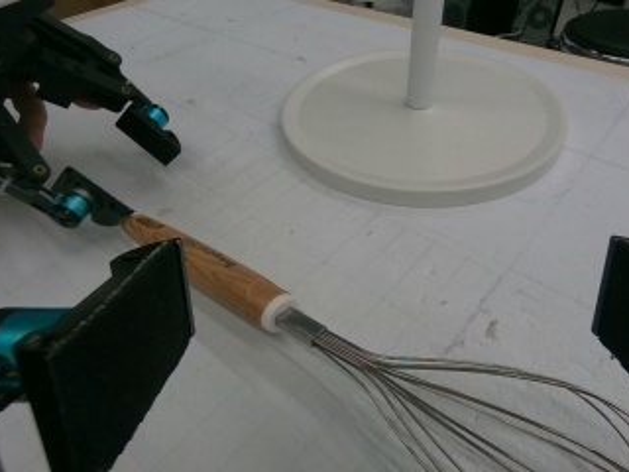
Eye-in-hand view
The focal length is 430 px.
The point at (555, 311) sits 19.2 cm from the camera.
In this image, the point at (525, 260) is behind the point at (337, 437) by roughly 5.2 cm.
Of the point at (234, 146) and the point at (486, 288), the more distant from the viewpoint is the point at (234, 146).
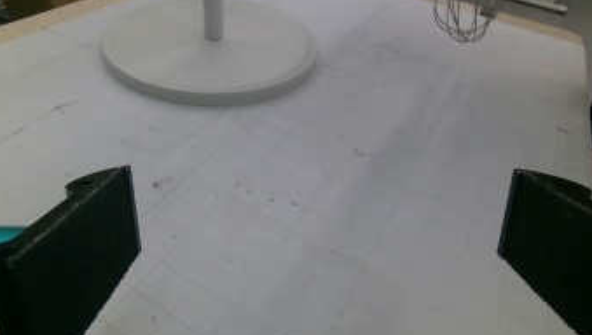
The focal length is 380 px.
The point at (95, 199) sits 7.7 cm from the camera.
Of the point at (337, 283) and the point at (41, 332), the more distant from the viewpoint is the point at (337, 283).
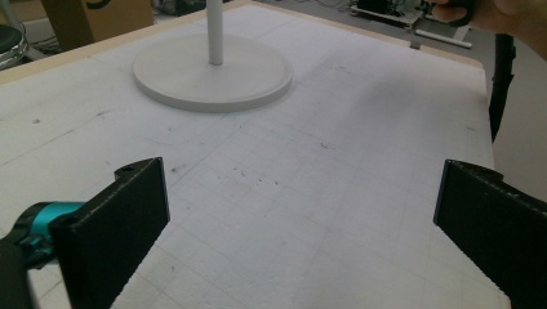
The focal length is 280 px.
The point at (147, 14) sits 154.7 cm from the camera.
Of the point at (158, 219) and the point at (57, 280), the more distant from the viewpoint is the point at (57, 280).
